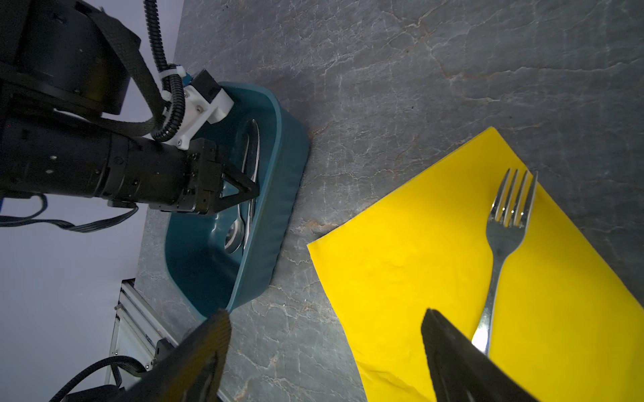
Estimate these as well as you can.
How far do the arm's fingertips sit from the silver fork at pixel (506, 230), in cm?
Distance is 15.4 centimetres.
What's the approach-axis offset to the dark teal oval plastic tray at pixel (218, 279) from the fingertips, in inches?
6.6 inches more.
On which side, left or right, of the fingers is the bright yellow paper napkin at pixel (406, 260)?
Right, that's it.
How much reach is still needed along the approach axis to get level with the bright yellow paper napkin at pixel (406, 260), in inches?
3.6 inches from the fingertips.
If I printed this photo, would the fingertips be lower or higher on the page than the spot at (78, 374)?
The fingertips are higher in the photo.
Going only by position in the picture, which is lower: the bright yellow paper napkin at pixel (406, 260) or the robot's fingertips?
The robot's fingertips are lower in the picture.
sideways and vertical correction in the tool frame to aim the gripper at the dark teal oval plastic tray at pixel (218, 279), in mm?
Shift 145 millimetres to the left and 153 millimetres down.
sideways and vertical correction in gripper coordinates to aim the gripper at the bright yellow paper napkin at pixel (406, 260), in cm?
The sideways and vertical offset from the gripper's axis to the bright yellow paper napkin at pixel (406, 260) is 7.4 centimetres to the right and 5.3 centimetres down.
